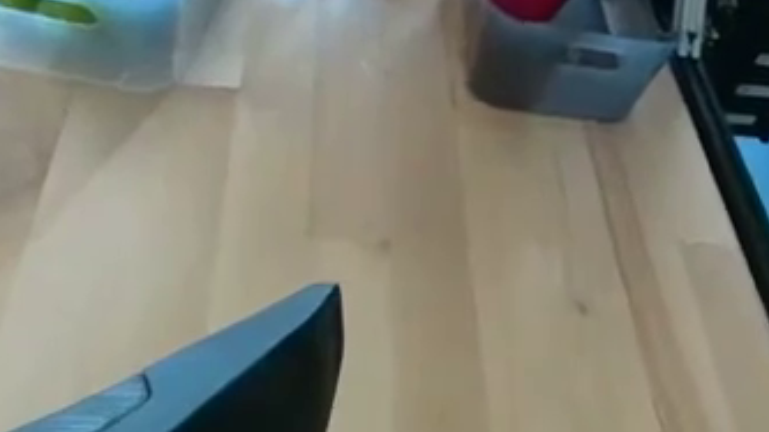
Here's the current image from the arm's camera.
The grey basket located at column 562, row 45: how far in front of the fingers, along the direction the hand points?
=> 38.7 cm
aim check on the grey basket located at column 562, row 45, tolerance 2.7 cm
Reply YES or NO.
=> NO
